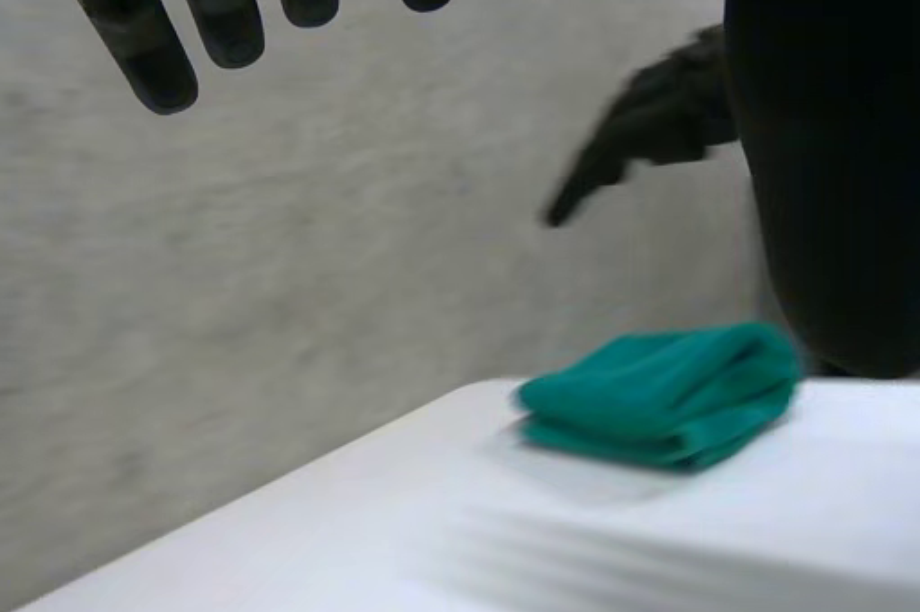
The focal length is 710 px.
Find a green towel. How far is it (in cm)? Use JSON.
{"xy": [672, 398], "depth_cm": 50.2}
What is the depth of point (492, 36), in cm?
101.6
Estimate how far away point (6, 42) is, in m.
0.587
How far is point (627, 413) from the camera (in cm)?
51.9
